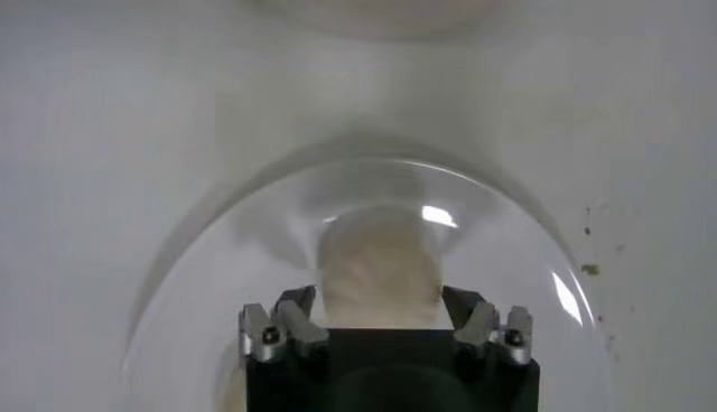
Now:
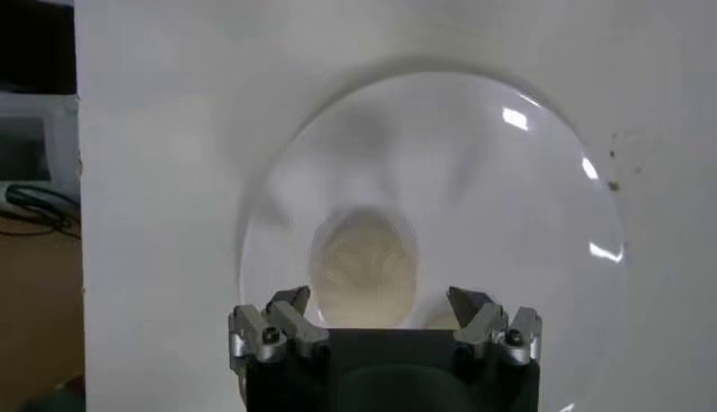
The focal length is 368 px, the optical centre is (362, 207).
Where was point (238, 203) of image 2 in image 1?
[121, 329]
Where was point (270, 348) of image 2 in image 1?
on the gripper
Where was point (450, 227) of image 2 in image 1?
hidden
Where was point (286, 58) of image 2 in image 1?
[179, 155]
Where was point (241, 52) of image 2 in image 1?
[125, 151]
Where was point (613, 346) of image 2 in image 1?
out of view
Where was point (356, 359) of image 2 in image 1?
on the gripper
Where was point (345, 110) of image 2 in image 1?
[250, 212]
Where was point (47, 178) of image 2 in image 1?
out of view
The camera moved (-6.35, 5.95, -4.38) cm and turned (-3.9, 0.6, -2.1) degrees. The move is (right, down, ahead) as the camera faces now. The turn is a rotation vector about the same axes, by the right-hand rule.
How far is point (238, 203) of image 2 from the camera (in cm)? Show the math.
In image 1: (121, 329)
Lens distortion: small
With the camera's turn undone = (121, 329) rotated by (3.9, -0.6, 2.1) degrees = (116, 294)
Parallax in x = 116 - 238 = -122 px
Pixels from centre = 116 - 362 = -246 px
Depth = (focal length * move right - pixels from centre * move ahead) / parallax = (368 * (-6.35) - (-246) * (-4.38)) / (-122) = (-2336.8 - 1077.48) / (-122) = -3414.28 / (-122) = 28.0 cm
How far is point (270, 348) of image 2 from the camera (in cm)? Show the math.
In image 1: it moves with the camera, so can't triangulate
Depth ~ 13.9 cm
